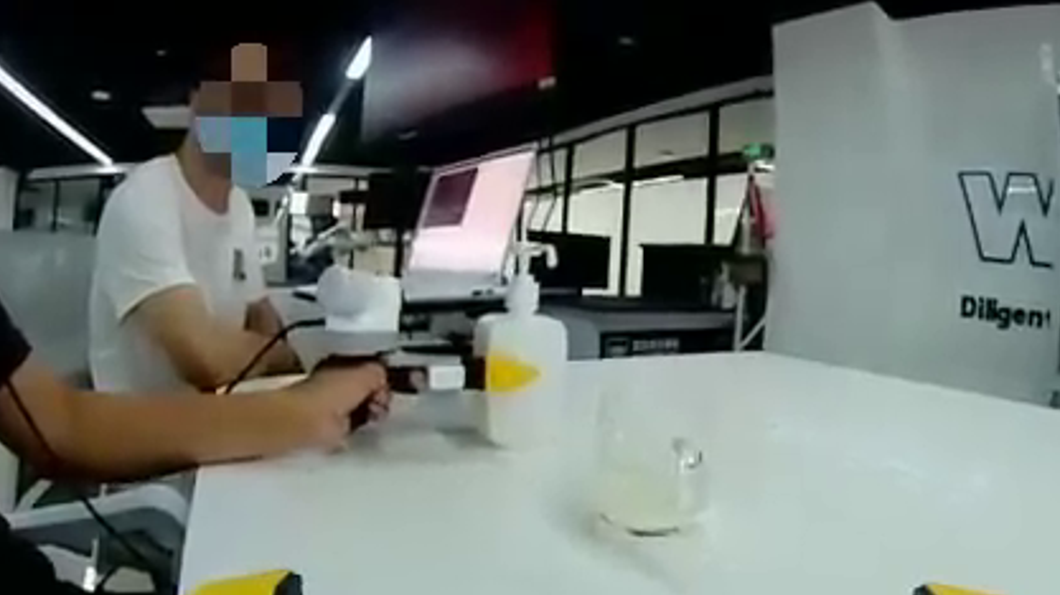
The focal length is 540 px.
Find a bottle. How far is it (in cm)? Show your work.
Location: (524, 344)
Opposite edges: (484, 345), (565, 345)
Apparent size = 565 − 484 = 81 px
Real size ≈ 7.5 cm
Depth = focal length × real size / apparent size = 540 × 7.5 / 81 = 50.0 cm
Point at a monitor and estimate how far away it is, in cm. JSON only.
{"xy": [474, 199], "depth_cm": 88.9}
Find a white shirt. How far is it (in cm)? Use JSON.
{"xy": [163, 242], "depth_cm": 58.2}
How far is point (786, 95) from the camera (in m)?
2.718
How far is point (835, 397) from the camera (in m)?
0.801
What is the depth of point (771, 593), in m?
0.254
